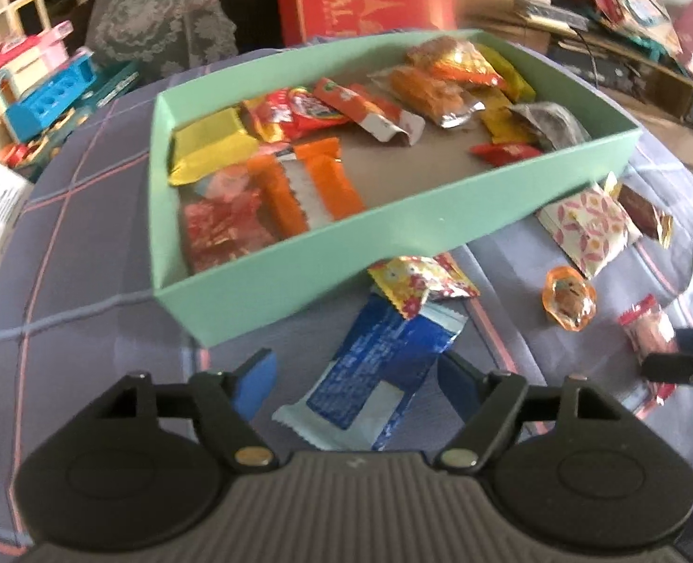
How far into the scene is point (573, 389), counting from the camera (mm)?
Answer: 78 millimeters
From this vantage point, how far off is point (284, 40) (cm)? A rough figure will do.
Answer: 55 centimeters
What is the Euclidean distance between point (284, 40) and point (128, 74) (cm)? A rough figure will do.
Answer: 47 centimeters
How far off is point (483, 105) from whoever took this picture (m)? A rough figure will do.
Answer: 0.29 meters
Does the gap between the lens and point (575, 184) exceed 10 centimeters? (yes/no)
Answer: yes
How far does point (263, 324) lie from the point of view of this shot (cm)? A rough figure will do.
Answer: 18 centimeters
